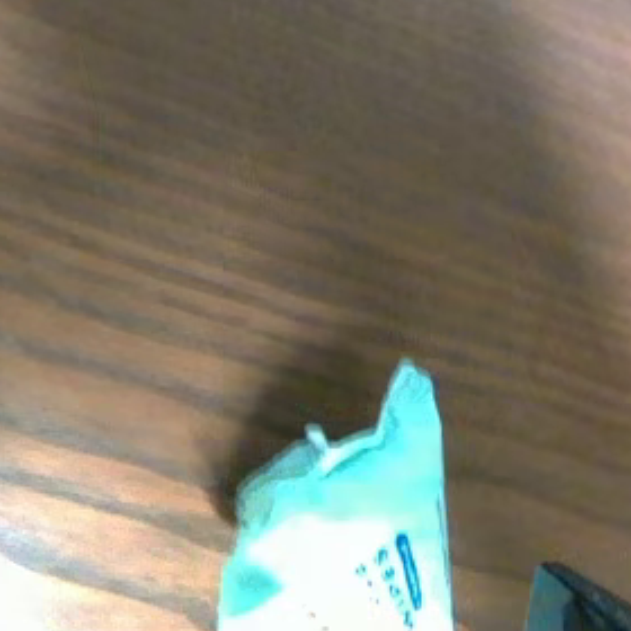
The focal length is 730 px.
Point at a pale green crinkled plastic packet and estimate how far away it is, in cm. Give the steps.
Position in the image: (336, 600)
Edges: (222, 583), (447, 569)
Apparent size = √((447 − 222)² + (583 − 569)²) = 225 px
True size ≈ 5.0 cm
Distance from the camera = focal length × true size / apparent size = 730 × 5.0 / 225 = 16.2 cm
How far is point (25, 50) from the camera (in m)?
0.153
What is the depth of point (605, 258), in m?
0.217
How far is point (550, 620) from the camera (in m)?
0.090
